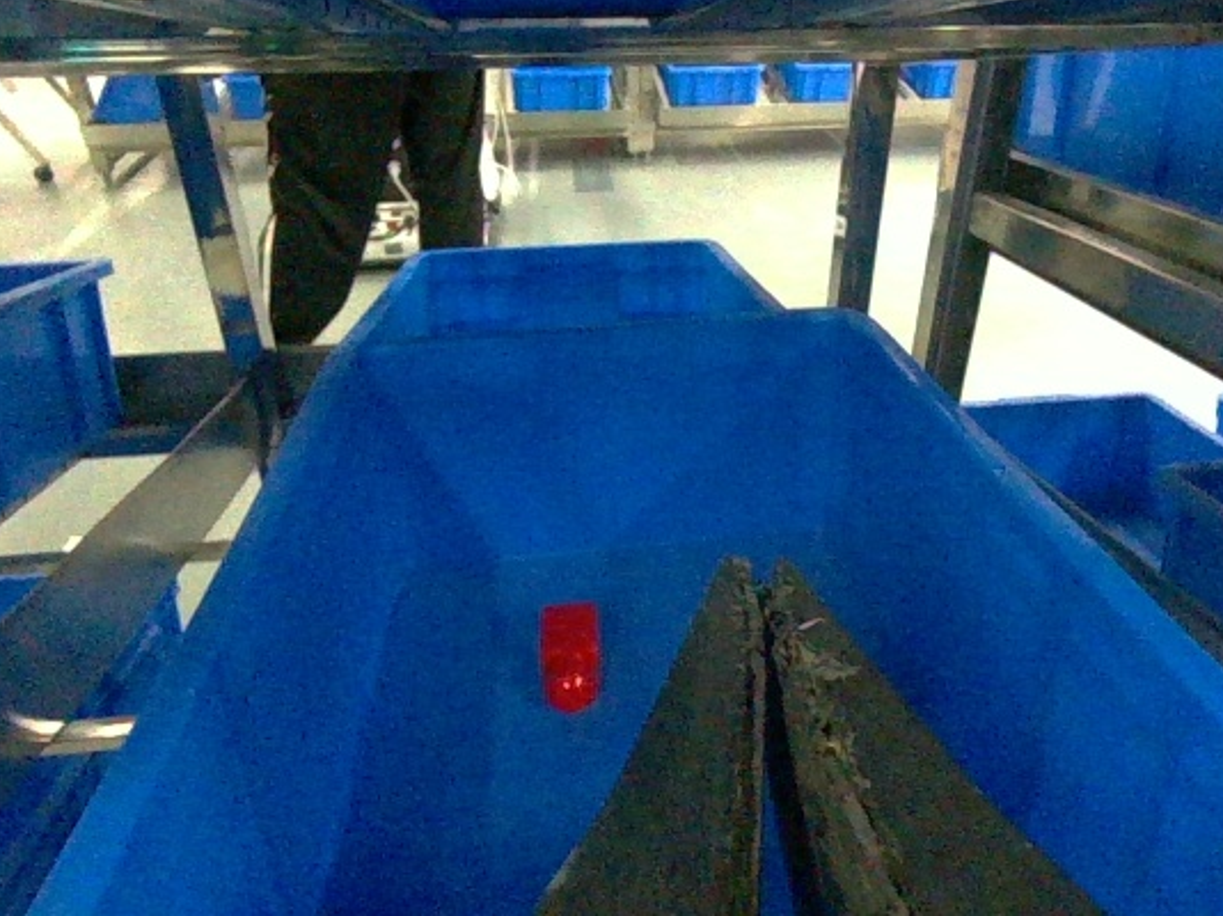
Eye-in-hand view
Prompt: How far is the red block to the blue box?
Response: roughly 0.258 m

Prompt: Could you tell me the width of the red block?
Response: It measures about 0.032 m.

Prompt: How long is the red block at its longest point?
Response: Approximately 0.063 m.

